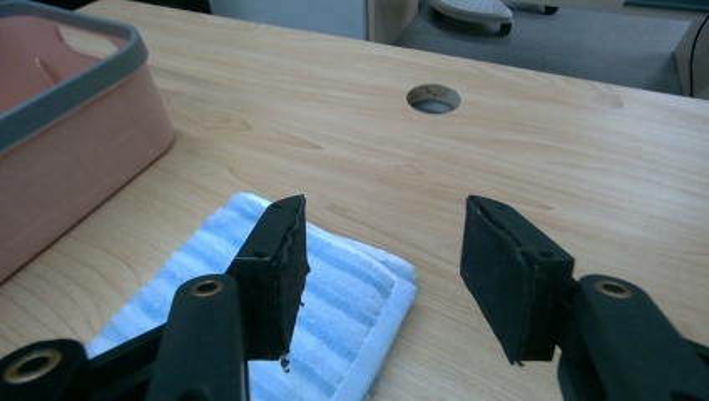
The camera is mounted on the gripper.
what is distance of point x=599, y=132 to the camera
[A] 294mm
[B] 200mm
A
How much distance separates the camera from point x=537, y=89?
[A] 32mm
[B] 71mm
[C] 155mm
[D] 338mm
D
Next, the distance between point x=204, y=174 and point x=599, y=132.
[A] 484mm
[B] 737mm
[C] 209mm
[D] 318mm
D
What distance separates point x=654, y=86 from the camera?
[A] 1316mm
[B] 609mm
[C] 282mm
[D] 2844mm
A
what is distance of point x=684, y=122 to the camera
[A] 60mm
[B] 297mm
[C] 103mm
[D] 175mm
B
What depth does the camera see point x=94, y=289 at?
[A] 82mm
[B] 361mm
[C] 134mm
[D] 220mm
D
